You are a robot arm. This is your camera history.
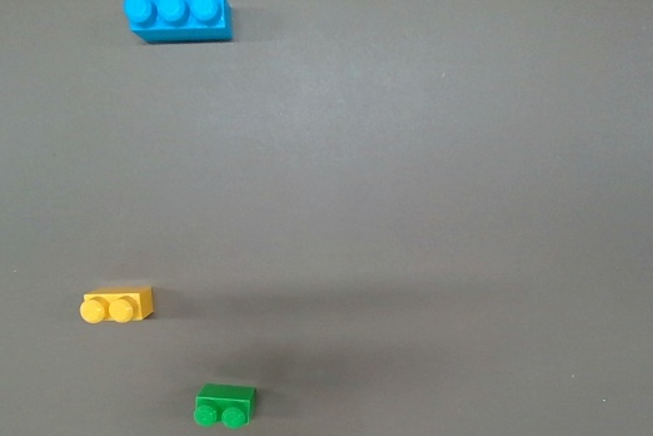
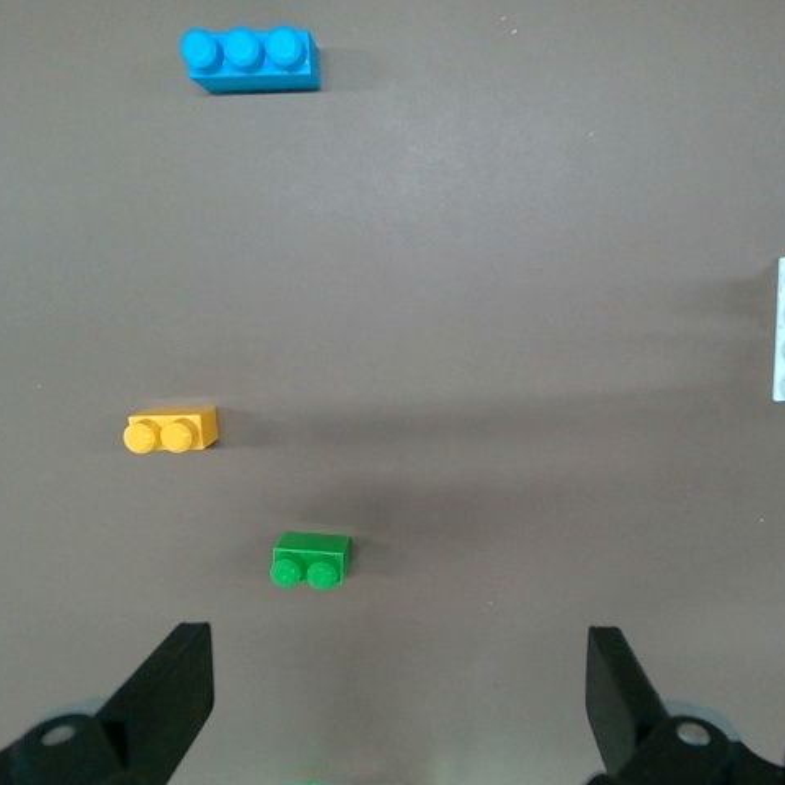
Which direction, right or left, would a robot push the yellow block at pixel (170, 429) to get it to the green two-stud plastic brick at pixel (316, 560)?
Right
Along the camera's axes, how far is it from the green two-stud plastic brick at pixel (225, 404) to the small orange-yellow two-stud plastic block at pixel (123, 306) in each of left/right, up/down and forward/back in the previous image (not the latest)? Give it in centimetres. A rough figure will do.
Left: 10 cm, up: 11 cm and back: 3 cm
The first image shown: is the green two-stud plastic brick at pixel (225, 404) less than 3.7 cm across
No
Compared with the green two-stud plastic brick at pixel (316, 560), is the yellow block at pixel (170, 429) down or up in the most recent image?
Up
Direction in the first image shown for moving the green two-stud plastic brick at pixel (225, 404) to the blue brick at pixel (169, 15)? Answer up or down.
Up
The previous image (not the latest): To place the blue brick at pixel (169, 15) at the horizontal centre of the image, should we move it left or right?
Right
